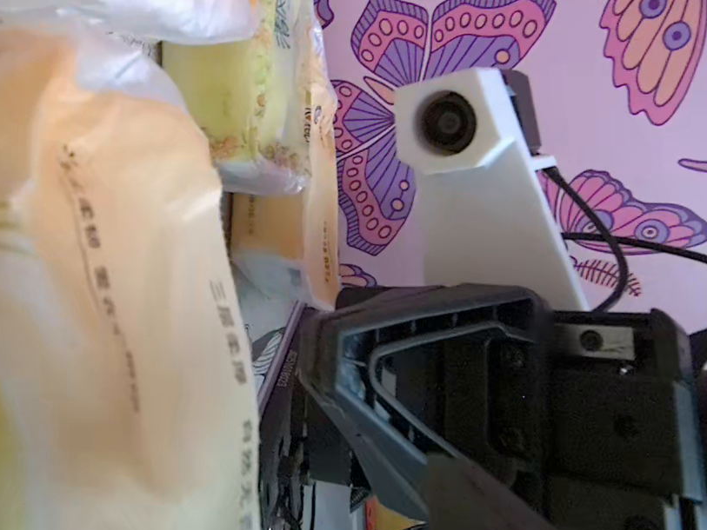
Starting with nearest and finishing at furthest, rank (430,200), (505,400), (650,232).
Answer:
(505,400)
(430,200)
(650,232)

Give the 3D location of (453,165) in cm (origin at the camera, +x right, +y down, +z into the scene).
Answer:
(3.1, -3.3, 21.9)

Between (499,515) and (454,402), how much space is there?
106 millimetres

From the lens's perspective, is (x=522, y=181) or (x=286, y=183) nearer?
(x=522, y=181)

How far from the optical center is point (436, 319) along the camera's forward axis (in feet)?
0.64

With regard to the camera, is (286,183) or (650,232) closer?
(286,183)

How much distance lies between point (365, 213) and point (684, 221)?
0.27m

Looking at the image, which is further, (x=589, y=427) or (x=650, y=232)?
(x=650, y=232)

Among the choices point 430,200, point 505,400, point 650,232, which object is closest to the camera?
point 505,400

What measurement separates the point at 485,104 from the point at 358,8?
43.8 cm

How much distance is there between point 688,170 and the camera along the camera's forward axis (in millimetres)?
633

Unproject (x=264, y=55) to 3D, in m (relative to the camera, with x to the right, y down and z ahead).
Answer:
(-0.028, -0.065, 0.190)

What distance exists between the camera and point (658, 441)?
0.21 metres

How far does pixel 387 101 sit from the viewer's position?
2.070 ft

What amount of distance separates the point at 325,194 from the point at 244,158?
16.7 centimetres

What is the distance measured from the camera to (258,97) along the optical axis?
7.46 inches

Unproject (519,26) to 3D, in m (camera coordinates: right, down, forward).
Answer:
(0.148, -0.210, 0.598)

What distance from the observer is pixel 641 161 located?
63.2 centimetres

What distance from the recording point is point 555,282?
224mm

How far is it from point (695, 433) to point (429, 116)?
0.11 meters

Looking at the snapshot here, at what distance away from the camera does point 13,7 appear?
0.315 feet

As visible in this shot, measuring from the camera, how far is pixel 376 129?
0.64 metres

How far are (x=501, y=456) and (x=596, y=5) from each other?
0.50 meters
